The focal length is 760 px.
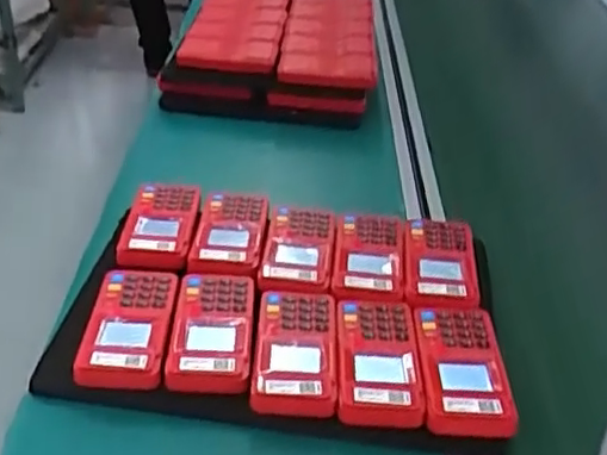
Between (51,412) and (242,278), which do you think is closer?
(51,412)

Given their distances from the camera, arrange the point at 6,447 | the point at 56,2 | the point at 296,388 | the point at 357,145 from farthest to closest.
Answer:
the point at 56,2 > the point at 357,145 > the point at 6,447 > the point at 296,388

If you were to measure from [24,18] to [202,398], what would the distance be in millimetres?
1978

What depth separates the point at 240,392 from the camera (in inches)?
21.19

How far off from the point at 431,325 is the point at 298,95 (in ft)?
1.193

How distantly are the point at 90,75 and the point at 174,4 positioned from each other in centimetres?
36.2

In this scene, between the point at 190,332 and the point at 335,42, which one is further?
the point at 335,42

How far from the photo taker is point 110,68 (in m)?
2.439

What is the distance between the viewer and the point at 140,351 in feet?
1.797

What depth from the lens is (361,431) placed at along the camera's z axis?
1.729 feet

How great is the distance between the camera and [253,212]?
0.685 m

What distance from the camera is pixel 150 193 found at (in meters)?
0.714

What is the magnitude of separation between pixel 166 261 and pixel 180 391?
0.440 ft

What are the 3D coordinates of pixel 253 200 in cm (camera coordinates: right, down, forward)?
(-4.6, -2.5, 70.0)

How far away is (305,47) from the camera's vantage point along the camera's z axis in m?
0.893

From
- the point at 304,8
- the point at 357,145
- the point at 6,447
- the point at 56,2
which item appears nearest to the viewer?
the point at 6,447

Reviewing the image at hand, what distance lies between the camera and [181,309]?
1.948 ft

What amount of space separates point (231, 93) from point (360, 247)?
31.5 cm

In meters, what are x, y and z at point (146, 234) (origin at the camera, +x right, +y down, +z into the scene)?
(-0.138, 0.006, 0.658)

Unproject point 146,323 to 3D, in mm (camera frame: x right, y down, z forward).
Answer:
(-120, 73, 574)

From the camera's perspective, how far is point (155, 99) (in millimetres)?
911

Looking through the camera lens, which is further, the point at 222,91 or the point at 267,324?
the point at 222,91

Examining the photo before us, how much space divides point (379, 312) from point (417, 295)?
0.115ft
